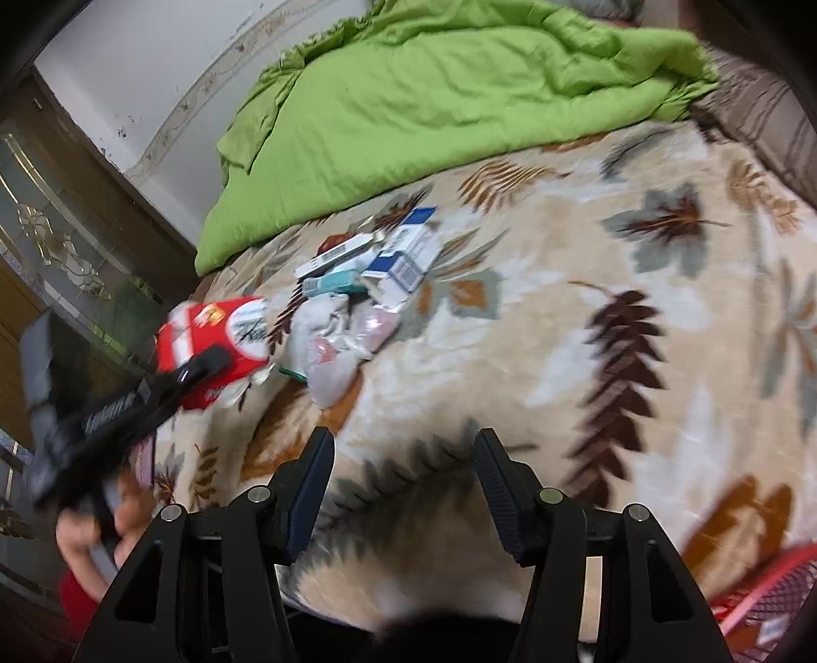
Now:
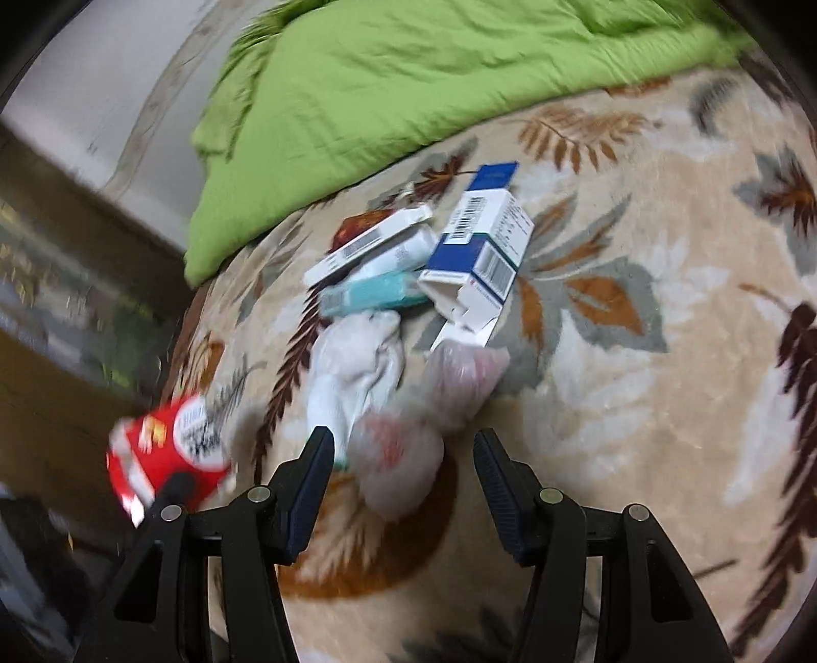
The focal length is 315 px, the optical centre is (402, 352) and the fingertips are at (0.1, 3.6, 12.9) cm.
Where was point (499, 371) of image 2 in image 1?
[393, 326]
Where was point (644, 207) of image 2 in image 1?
[512, 235]
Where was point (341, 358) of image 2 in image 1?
[310, 317]
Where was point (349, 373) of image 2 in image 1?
[313, 325]
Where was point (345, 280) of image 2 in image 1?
[321, 276]
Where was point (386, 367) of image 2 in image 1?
[336, 326]
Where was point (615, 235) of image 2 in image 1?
[490, 254]
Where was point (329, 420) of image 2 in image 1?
[297, 351]
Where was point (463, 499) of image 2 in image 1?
[364, 393]
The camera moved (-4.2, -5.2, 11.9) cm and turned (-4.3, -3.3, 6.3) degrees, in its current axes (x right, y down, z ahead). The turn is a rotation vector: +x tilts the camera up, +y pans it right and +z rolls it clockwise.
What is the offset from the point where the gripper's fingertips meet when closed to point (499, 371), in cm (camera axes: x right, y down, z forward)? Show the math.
Match in image 1: (393, 326)
Lens distortion: small
With the camera's turn undone = (393, 326) rotated by (4.3, 3.3, -6.3) degrees = (407, 302)
Disparity in x = 407 - 499 = -92 px
Pixels from centre = 407 - 402 = 5 px
Depth = (focal length * move right - pixels from centre * move ahead) / disparity = (315 * (-4.2) - 5 * 11.9) / (-92) = (-1323 - 59.5) / (-92) = -1382.5 / (-92) = 15.0 cm
Right of the camera: about 4.8 cm
Down from the camera: about 0.9 cm
From the fingertips = (right, down, depth) - fingertips = (4.8, 0.9, 15.0) - (0.1, 3.6, 12.9) = (4.7, -2.7, 2.1) cm
Between the fingers? no
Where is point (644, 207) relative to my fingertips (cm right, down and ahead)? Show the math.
Match in image 1: (512, 235)
Lens distortion: too large to triangulate
Depth: about 13.8 cm
Right of the camera: about 15.2 cm
Down from the camera: about -9.2 cm
From the fingertips = (right, down, depth) - fingertips = (15.2, -9.2, 13.8) - (0.1, 3.6, 12.9) = (15.1, -12.8, 0.9) cm
Between the fingers? no
